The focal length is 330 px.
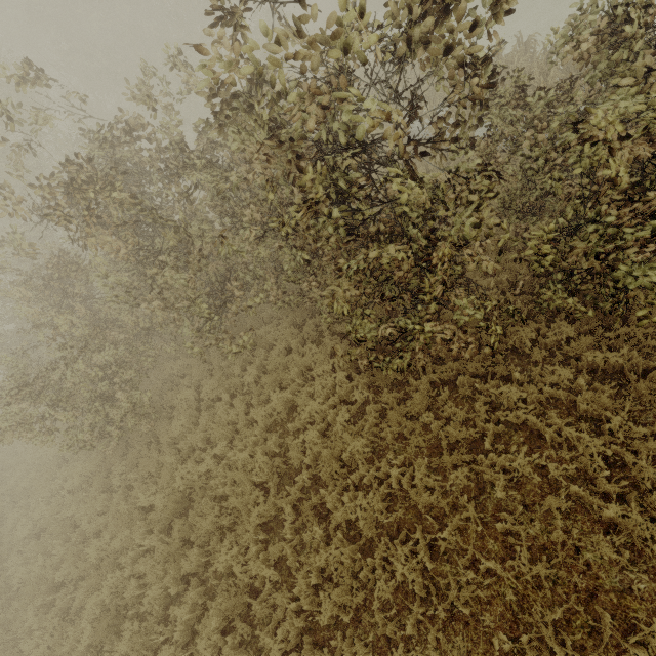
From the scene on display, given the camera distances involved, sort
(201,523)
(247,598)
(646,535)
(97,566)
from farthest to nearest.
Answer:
(97,566), (201,523), (247,598), (646,535)

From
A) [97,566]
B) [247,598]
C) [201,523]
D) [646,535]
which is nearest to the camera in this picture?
[646,535]

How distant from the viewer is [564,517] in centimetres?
502

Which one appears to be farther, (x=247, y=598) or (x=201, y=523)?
(x=201, y=523)

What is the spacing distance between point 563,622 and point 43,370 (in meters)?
11.7

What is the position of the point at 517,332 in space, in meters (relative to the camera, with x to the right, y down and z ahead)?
(3.80, 0.09, 6.60)

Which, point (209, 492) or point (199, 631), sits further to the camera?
point (209, 492)

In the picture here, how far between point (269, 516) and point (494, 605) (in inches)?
170

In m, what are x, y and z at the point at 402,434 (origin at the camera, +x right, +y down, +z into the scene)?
(1.56, 2.23, 6.90)

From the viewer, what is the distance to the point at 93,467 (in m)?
10.1

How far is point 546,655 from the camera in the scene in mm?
4316

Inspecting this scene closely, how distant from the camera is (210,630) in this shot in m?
6.11

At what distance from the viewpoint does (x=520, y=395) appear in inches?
248

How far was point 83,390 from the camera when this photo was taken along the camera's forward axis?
8477 millimetres

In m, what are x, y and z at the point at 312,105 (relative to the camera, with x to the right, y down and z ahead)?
(-0.16, -2.21, 3.24)

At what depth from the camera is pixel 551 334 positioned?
639cm

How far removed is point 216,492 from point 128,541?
2.76 metres

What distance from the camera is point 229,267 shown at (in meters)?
9.00

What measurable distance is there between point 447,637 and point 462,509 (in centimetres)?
172

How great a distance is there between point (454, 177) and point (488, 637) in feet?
21.4

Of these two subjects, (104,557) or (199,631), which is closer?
(199,631)

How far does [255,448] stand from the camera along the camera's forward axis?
26.3 ft

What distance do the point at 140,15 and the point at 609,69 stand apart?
30796mm
